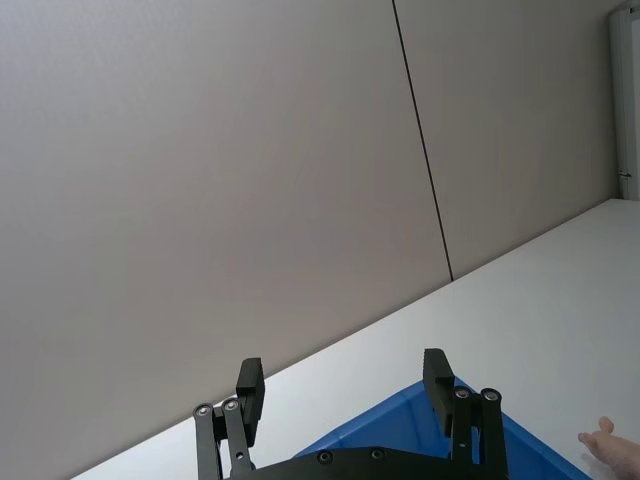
If I'm looking through this camera, how far away is point x=16, y=171 (mm)?
Answer:
The camera is separated from point x=16, y=171 by 418 mm.
Find the depth of point x=582, y=463. I need it in mm.
Answer:
The scene depth at point x=582, y=463 is 340 mm.
Point x=183, y=431 is how far from the camera (mm)?
Answer:
The camera is separated from point x=183, y=431 by 507 mm.
Quick one: depth of point x=465, y=394 (mm)?
Answer:
The distance between the lens and point x=465, y=394 is 152 mm.
